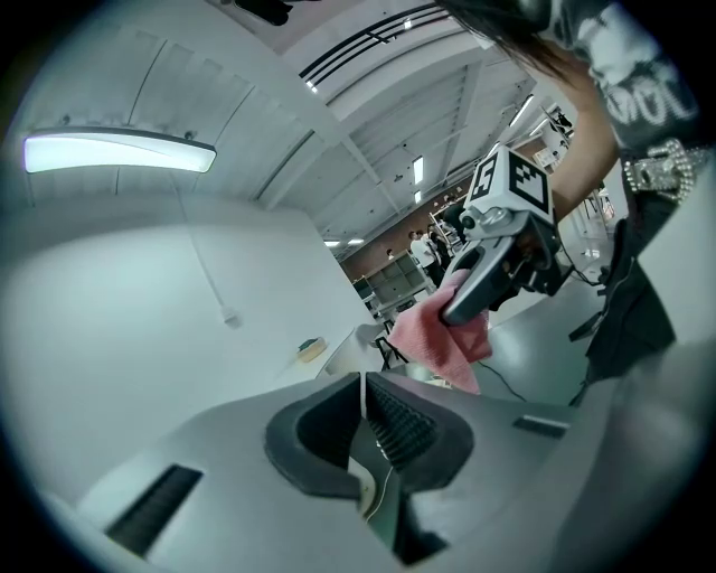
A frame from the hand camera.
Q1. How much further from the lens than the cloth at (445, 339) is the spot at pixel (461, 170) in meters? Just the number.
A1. 3.99

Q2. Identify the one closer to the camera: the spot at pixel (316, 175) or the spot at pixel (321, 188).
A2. spot at pixel (316, 175)

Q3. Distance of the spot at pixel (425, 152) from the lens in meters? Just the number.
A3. 2.63

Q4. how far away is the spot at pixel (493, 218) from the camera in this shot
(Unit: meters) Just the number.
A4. 0.14

